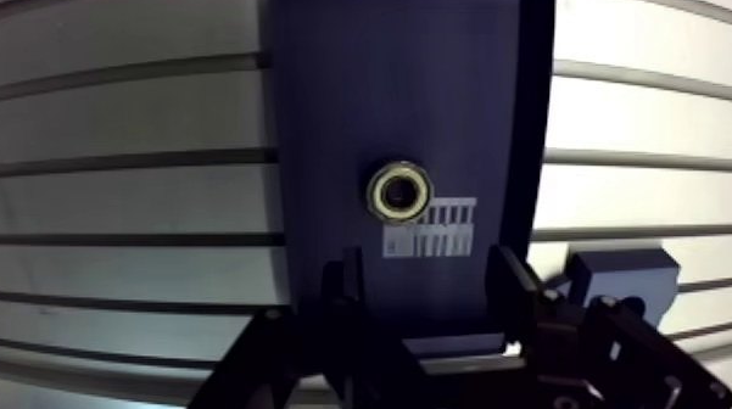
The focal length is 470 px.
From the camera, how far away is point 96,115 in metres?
0.22

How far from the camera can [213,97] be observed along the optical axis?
0.22m

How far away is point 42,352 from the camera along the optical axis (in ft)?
0.96

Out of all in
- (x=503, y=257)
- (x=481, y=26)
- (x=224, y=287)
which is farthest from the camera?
(x=224, y=287)

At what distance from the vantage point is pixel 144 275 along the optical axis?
266mm

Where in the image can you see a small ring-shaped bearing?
(400,191)

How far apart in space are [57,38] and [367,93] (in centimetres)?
17.2

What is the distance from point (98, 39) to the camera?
0.20 meters

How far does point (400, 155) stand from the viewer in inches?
9.28

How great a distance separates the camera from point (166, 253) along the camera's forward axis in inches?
10.25

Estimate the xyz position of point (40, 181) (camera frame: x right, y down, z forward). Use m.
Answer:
(-0.198, -0.015, 0.235)

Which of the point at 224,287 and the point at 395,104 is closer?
the point at 395,104

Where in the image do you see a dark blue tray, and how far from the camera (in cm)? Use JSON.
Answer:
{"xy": [318, 107], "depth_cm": 22.3}

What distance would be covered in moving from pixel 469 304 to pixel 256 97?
0.17 metres

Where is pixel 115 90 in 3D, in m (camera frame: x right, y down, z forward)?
(-0.133, -0.062, 0.218)

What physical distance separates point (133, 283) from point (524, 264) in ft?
0.76

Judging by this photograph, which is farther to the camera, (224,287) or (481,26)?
(224,287)

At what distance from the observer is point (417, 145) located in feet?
0.77

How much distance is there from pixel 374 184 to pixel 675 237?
0.22m
